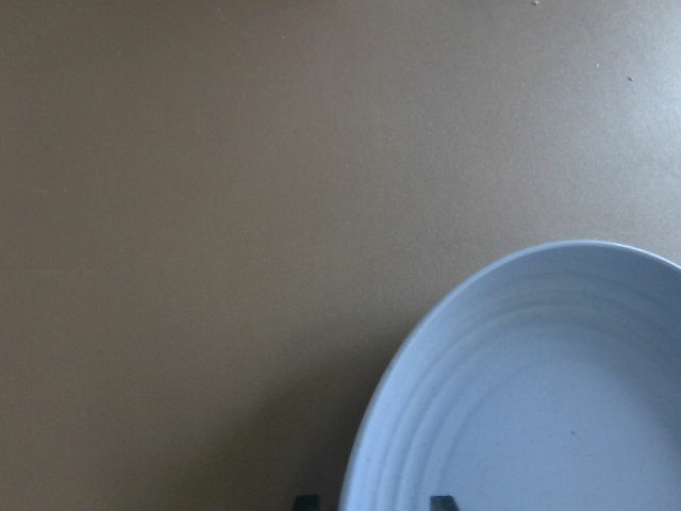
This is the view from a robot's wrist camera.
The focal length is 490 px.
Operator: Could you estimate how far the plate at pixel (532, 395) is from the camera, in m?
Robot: It's about 0.199 metres away.
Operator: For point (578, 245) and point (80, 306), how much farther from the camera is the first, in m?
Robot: 0.032 metres behind.
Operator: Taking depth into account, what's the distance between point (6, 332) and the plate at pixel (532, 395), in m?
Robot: Close to 0.189 metres.
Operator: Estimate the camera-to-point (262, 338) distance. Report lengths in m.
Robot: The camera is 0.176 metres from point (262, 338).
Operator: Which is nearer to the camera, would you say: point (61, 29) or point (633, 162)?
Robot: That would be point (61, 29).
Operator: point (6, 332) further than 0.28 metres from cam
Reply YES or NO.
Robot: NO
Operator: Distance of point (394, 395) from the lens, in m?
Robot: It's about 0.166 metres away.
